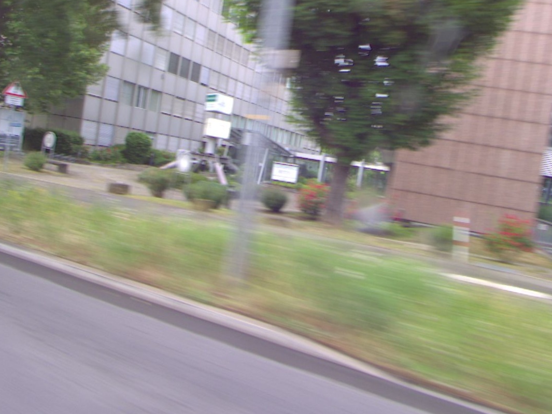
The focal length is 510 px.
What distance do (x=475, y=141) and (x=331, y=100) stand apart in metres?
9.72

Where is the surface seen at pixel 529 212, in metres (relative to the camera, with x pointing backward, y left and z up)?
(-21.38, -10.71, -0.20)

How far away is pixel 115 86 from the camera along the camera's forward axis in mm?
37654

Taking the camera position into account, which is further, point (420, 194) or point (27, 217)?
point (420, 194)

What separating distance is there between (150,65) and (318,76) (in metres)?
28.2

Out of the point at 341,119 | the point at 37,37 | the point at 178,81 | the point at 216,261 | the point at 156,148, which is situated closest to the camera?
the point at 216,261

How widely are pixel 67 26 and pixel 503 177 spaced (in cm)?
1790

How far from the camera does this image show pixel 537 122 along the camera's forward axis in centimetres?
2118

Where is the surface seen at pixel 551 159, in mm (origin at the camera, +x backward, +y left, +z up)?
(-21562, -11800, 1940)

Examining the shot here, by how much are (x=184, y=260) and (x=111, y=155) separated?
2912cm

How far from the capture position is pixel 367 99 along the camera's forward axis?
14241mm

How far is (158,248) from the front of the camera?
6.46 meters

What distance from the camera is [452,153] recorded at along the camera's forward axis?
72.0 ft

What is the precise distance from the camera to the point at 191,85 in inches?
1787

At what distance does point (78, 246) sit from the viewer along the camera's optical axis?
7143mm

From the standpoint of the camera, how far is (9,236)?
7732 mm

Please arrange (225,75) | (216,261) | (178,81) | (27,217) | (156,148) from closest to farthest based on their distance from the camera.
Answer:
(216,261), (27,217), (156,148), (178,81), (225,75)

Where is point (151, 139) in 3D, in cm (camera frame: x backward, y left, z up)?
(-3570, 869, 458)

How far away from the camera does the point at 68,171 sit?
25.3m

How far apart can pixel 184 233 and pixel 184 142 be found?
4028 centimetres

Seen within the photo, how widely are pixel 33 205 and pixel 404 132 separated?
990cm

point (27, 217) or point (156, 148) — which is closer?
point (27, 217)

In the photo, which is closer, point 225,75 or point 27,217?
point 27,217
